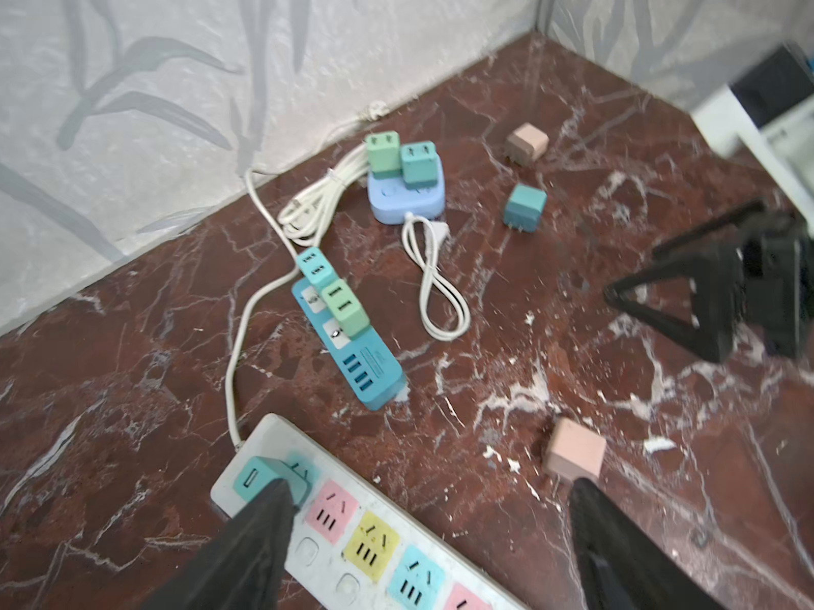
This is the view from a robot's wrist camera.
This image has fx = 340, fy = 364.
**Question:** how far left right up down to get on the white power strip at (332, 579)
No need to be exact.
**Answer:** Left by 7 cm / down by 21 cm.

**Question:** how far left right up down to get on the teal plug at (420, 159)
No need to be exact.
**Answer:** Left by 1 cm / up by 5 cm.

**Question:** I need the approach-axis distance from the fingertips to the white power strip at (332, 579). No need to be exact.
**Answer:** 9 cm.

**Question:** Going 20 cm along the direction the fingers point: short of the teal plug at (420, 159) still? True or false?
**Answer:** True.

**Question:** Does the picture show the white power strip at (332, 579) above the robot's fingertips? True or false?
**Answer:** False.

